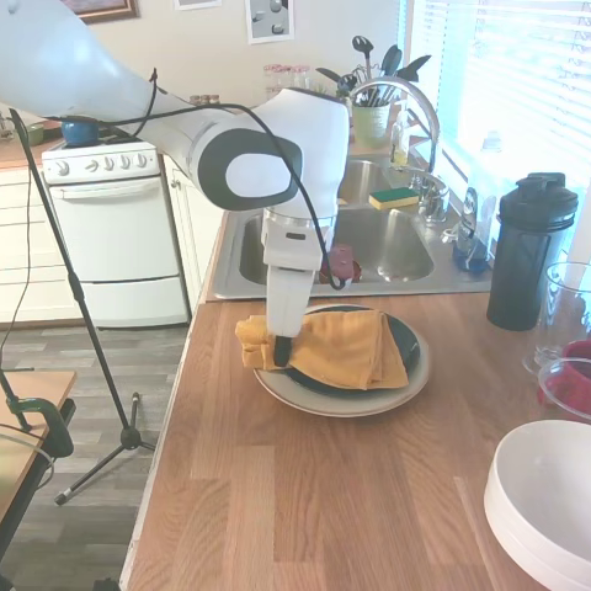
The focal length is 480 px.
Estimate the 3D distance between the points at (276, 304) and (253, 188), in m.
0.127
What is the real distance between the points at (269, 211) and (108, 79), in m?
0.220
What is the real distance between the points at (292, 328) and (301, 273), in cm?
6.1
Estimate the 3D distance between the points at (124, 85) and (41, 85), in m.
0.129
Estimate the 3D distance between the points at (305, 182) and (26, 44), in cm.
28.7
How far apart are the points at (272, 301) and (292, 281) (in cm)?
3.0
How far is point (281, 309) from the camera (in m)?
0.521
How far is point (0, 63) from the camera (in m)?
0.382
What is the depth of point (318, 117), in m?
0.484
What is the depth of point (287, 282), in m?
0.514
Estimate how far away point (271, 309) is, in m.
0.523
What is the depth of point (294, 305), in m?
0.517
